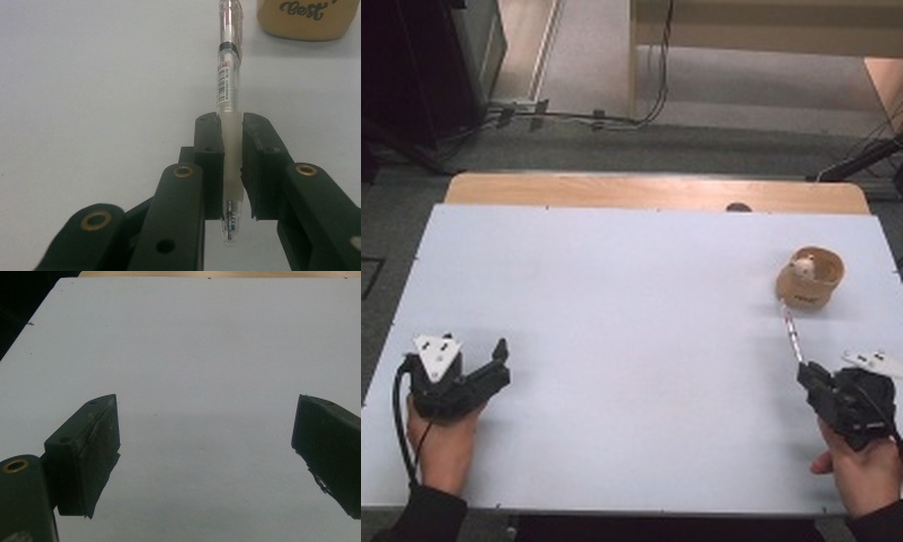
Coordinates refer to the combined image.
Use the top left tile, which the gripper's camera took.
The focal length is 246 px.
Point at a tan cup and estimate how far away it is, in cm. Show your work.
Position in the image: (308, 18)
Endpoints: (258, 20), (352, 20)
Span in the image = 352 - 258 = 94 px
Physical span: about 7.3 cm
Distance from the camera = focal length * physical span / span in the image = 246 * 7.3 / 94 = 19.1 cm
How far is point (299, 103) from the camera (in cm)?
18.0
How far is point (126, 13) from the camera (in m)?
0.274
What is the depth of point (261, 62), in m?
0.206
